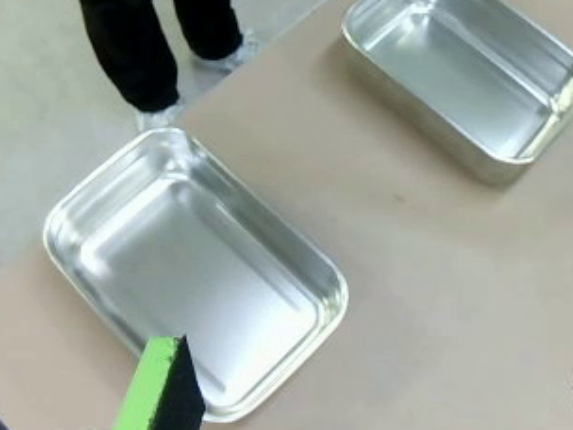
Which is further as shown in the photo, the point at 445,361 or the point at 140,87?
the point at 140,87

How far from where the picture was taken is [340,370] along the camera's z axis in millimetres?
462

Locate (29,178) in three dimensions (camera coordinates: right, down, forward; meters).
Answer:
(-0.555, -0.075, 1.395)

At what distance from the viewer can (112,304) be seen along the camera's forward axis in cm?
47.4

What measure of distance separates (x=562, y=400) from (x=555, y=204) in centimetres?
15.8

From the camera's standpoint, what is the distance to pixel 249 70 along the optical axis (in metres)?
0.554

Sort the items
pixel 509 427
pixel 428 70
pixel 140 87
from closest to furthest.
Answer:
1. pixel 509 427
2. pixel 428 70
3. pixel 140 87

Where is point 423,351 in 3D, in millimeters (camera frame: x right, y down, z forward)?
(95, 97, 468)

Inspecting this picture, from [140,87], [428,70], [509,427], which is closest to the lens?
[509,427]

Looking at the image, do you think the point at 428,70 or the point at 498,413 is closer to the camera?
the point at 498,413

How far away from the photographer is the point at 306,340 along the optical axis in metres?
0.450

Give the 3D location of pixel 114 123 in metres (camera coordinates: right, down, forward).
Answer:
(-0.383, -0.198, 1.460)

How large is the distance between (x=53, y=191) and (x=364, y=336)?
107.4 centimetres

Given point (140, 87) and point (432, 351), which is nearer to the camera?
point (432, 351)

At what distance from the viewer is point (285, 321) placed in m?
0.475

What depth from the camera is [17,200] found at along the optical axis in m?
1.373

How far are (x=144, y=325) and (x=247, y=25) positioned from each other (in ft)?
4.268

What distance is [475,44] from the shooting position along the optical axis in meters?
0.566

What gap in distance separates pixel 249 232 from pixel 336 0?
0.231 meters

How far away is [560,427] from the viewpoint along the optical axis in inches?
17.55

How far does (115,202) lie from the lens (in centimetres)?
49.0

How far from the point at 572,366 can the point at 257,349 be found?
23.1 cm

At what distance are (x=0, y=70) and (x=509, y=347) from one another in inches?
55.93
